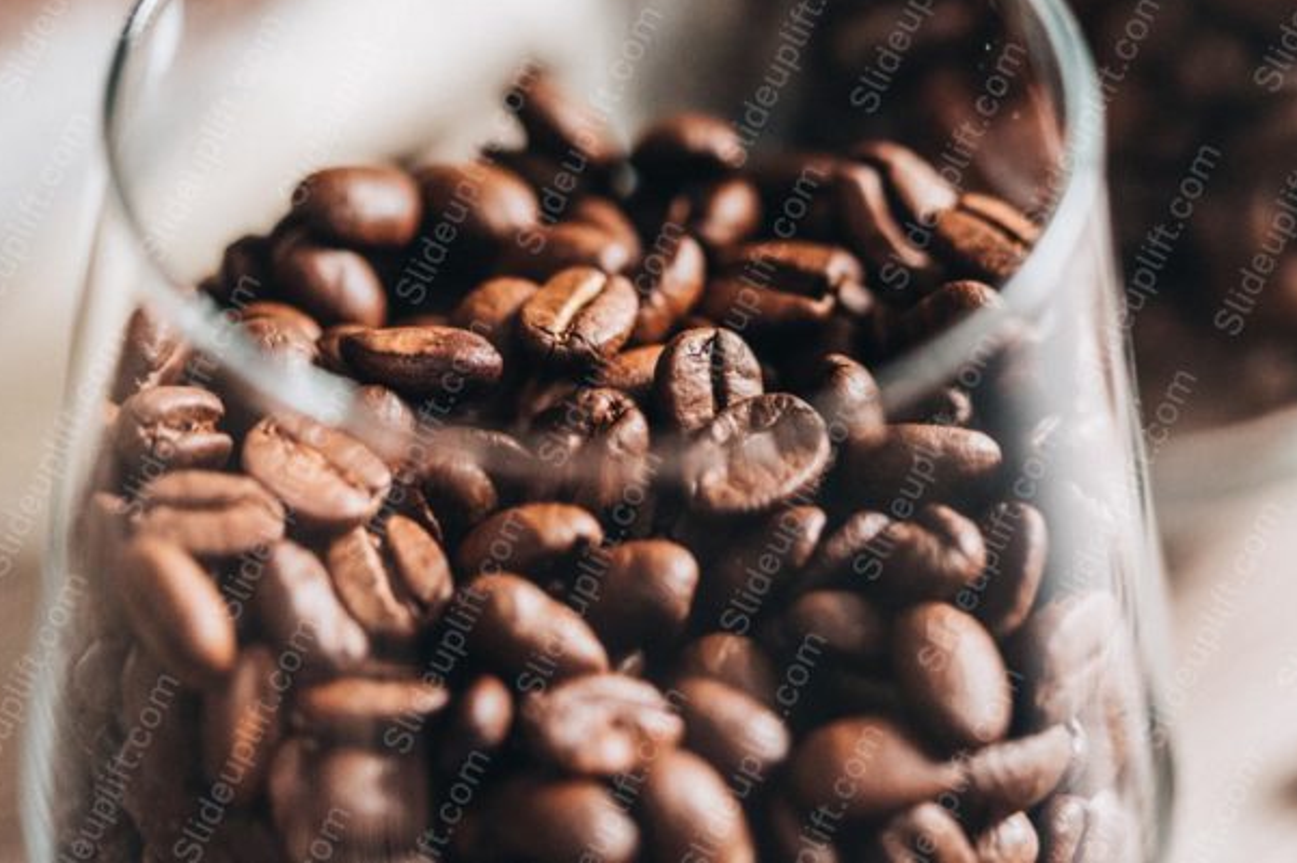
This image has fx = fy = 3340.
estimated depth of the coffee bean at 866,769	22 cm
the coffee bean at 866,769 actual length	1 cm
